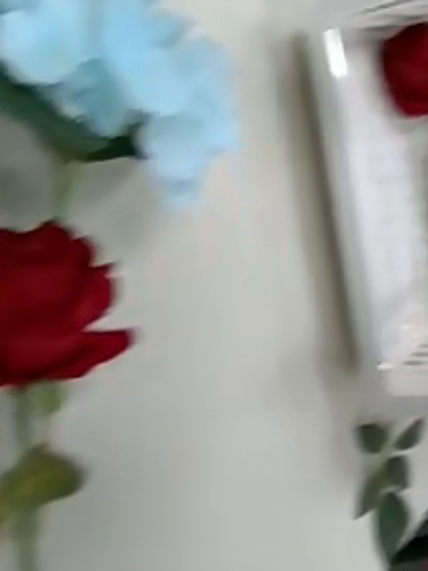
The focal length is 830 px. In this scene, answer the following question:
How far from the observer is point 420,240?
0.873 meters

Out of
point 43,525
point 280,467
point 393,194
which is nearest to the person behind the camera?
point 43,525

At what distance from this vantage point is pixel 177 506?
20.64 inches

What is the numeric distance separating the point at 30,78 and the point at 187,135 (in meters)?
0.081

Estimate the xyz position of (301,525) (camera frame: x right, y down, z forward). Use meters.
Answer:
(0.069, 0.189, 0.645)

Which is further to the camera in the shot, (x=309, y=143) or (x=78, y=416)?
(x=309, y=143)

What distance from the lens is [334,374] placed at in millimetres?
702

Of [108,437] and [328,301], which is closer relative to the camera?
[108,437]

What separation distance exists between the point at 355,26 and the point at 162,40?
1.189 feet

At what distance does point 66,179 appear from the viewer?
45.7 cm

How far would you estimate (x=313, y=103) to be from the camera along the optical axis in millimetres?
692

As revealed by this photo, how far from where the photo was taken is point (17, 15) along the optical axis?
1.171 feet

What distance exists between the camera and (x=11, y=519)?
41.7 cm

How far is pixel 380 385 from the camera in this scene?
27.56 inches

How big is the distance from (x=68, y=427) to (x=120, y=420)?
0.132 ft

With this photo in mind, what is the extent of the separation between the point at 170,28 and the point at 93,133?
62 mm

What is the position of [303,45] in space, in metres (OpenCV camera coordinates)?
(0.075, -0.201, 0.680)

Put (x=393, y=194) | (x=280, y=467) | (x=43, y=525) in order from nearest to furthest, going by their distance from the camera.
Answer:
1. (x=43, y=525)
2. (x=280, y=467)
3. (x=393, y=194)

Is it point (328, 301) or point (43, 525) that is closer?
point (43, 525)

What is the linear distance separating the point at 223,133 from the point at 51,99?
0.090m

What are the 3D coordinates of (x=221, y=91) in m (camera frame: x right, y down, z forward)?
(0.004, -0.097, 0.411)

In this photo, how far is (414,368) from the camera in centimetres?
77.0

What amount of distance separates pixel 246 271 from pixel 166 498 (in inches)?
6.78
